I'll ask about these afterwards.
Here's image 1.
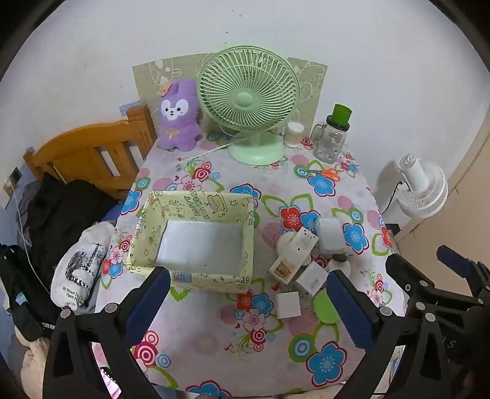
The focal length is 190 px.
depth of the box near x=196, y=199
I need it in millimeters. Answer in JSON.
{"estimate_mm": 339}
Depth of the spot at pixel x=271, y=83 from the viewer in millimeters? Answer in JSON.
{"estimate_mm": 287}
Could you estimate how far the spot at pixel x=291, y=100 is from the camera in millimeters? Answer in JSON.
{"estimate_mm": 335}
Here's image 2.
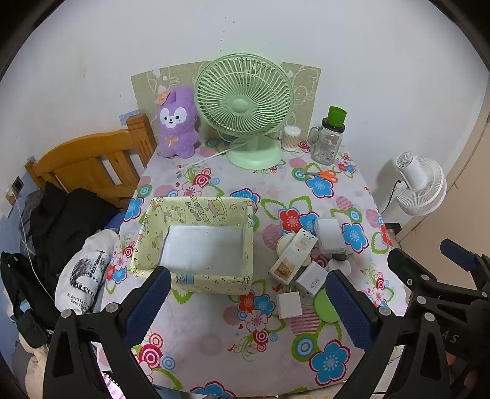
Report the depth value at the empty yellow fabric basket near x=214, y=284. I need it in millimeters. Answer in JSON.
{"estimate_mm": 256}
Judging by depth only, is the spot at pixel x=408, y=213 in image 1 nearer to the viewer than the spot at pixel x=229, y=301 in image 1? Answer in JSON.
{"estimate": false}
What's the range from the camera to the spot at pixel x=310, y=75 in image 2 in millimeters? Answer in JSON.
{"estimate_mm": 443}
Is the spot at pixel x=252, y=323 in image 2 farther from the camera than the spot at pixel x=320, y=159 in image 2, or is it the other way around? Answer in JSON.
{"estimate": "spot at pixel x=320, y=159 in image 2"}
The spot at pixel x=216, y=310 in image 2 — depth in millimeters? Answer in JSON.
{"estimate_mm": 314}
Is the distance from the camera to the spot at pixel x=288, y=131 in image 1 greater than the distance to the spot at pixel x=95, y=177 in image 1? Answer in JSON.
{"estimate": false}
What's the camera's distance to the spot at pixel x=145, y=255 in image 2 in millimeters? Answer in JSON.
{"estimate_mm": 298}
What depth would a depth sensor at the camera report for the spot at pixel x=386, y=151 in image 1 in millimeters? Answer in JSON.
{"estimate_mm": 646}
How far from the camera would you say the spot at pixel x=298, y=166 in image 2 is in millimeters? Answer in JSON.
{"estimate_mm": 549}
